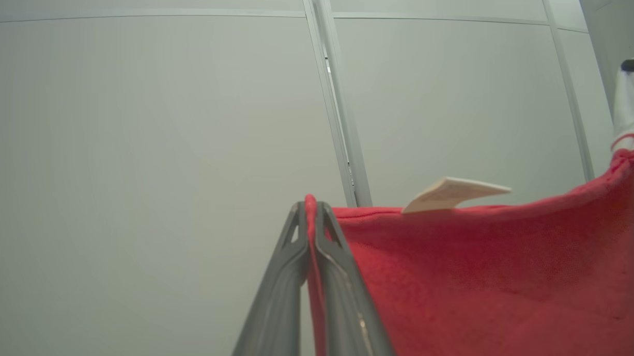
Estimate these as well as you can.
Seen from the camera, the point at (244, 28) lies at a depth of 592mm.
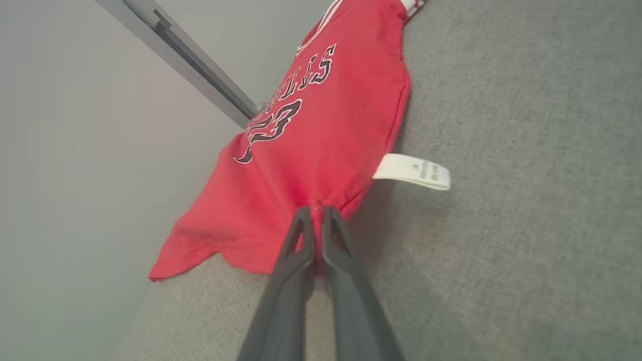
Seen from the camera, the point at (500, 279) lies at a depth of 120mm.
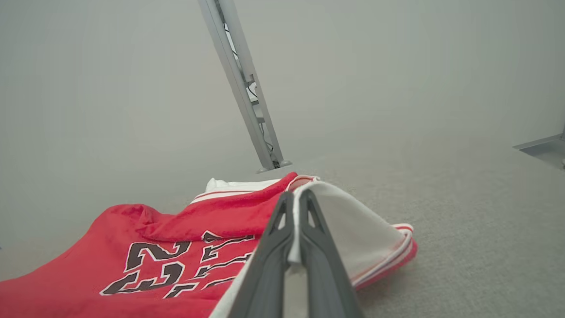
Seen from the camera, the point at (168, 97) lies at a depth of 635mm.
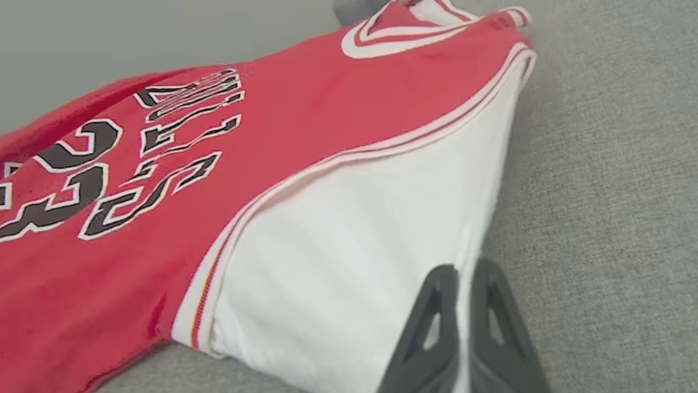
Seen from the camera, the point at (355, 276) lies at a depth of 140mm.
